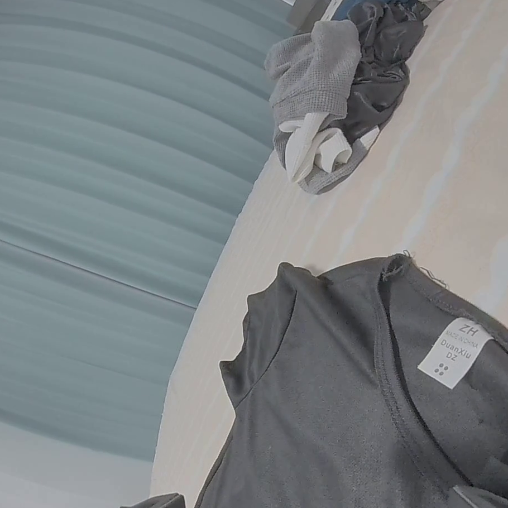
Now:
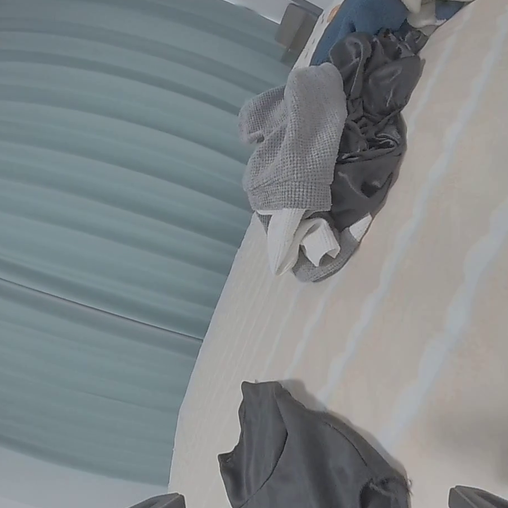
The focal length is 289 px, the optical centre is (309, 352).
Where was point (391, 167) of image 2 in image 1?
[397, 92]
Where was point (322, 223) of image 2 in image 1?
[338, 131]
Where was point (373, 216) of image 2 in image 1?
[380, 128]
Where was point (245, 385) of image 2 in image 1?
[252, 297]
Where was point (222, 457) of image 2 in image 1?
[224, 364]
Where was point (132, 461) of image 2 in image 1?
[119, 434]
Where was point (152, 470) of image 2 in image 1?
[138, 444]
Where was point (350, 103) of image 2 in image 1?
[363, 49]
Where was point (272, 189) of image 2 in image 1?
[298, 98]
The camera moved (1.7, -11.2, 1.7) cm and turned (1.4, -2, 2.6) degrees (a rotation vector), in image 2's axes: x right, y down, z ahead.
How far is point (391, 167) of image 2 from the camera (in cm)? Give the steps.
In image 1: (397, 92)
Lens distortion: too large to triangulate
Depth ~ 22.3 cm
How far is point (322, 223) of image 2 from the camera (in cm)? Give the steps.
In image 1: (338, 131)
Lens distortion: too large to triangulate
Depth ~ 24.8 cm
